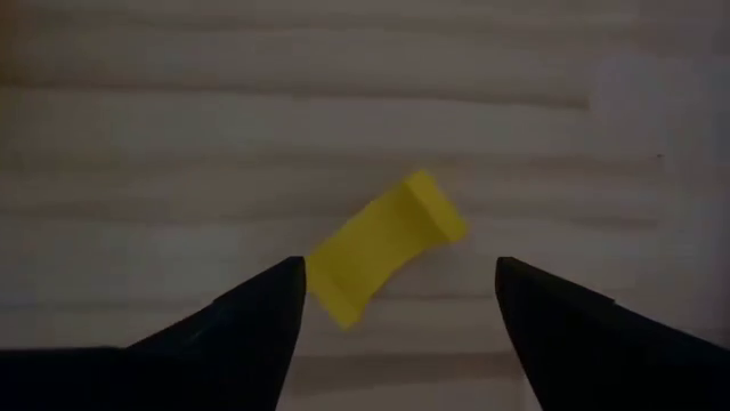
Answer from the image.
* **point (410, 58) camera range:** 161 millimetres
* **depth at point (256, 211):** 164 millimetres
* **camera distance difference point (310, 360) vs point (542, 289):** 86 millimetres
